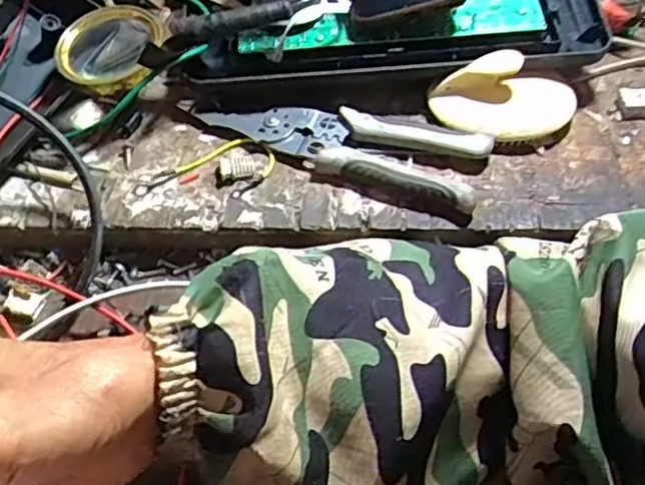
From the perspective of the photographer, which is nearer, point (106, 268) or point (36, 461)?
point (36, 461)

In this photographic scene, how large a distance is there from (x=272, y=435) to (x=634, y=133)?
0.320 meters

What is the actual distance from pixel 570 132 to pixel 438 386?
0.732 ft

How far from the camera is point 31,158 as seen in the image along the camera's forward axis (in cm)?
42.2

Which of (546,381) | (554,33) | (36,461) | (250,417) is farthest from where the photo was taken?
(554,33)

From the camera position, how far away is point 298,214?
403 mm

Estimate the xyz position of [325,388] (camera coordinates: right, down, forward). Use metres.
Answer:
(0.001, 0.065, 0.294)

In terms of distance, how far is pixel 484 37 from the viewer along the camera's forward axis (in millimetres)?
456

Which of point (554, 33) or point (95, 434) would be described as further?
point (554, 33)

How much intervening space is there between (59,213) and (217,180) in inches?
3.87

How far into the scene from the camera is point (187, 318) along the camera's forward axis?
287 mm

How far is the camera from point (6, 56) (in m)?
0.443

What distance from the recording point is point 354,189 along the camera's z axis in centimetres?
41.3

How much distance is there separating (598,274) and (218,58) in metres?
0.277

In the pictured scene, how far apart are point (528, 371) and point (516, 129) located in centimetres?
17.3

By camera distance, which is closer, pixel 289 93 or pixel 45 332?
pixel 45 332

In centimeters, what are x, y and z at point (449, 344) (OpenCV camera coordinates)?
(6.1, 4.9, 31.6)

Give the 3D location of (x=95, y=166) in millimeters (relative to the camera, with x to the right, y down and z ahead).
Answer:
(-147, -49, 425)

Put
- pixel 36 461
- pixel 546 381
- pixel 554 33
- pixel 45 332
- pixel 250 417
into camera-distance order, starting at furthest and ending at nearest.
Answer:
pixel 554 33 > pixel 45 332 > pixel 546 381 > pixel 250 417 > pixel 36 461

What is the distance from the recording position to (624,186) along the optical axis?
41.4cm

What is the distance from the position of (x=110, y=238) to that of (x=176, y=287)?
0.054m

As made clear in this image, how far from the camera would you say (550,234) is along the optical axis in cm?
39.2

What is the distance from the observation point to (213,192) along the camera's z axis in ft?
1.352
